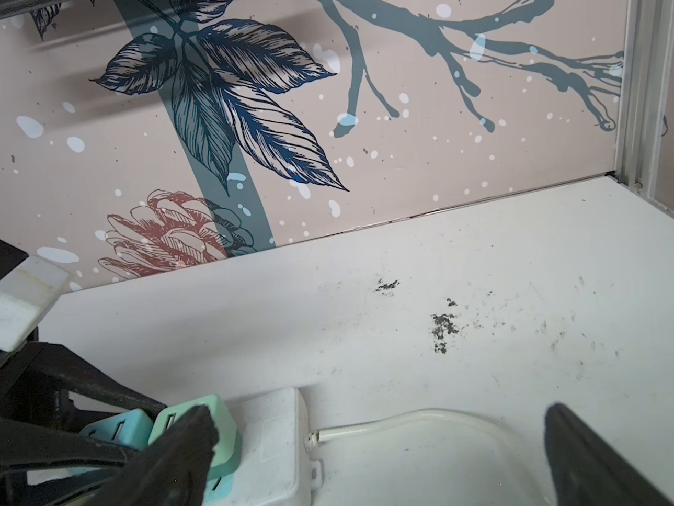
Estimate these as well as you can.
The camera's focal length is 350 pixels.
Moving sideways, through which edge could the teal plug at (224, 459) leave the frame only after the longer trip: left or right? right
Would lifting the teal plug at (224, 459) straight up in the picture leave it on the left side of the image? yes
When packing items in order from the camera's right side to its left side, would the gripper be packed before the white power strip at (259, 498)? yes
